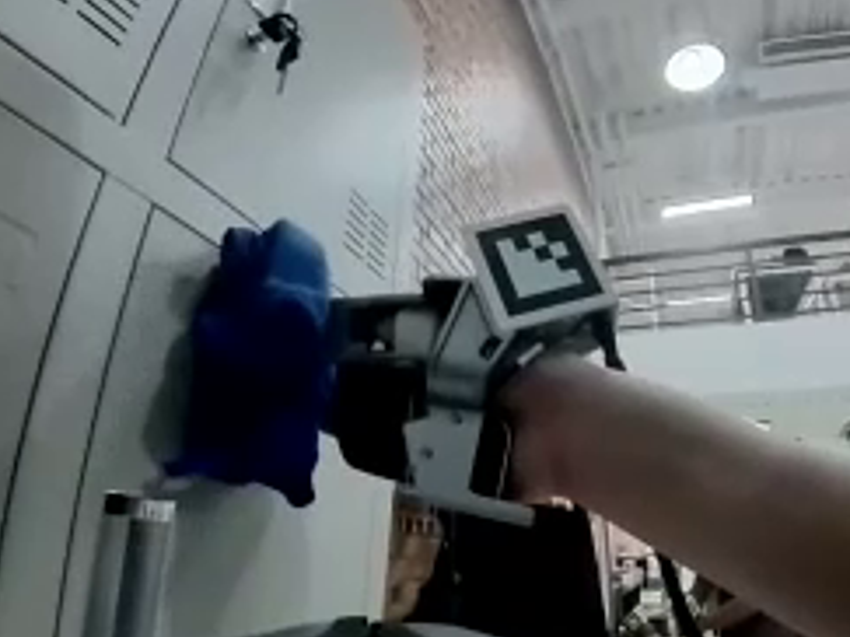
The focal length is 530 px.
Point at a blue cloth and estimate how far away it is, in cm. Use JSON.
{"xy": [264, 337], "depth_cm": 26.0}
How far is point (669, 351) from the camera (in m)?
4.91
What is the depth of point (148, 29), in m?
0.26
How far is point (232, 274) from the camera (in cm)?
27.4
